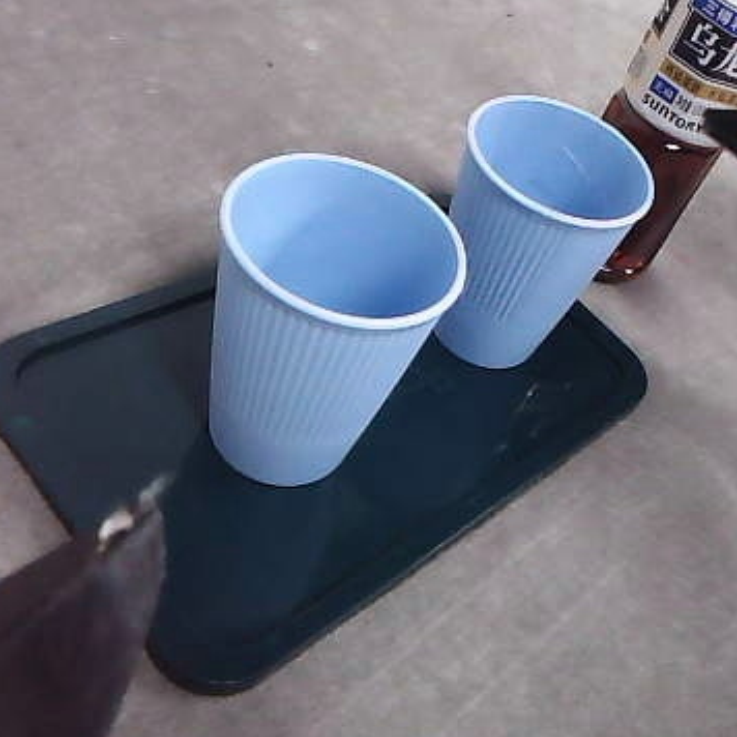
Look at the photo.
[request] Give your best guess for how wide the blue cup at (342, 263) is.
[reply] About 7.4 cm across.
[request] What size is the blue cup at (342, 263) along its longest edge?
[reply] 12.2 cm, roughly.
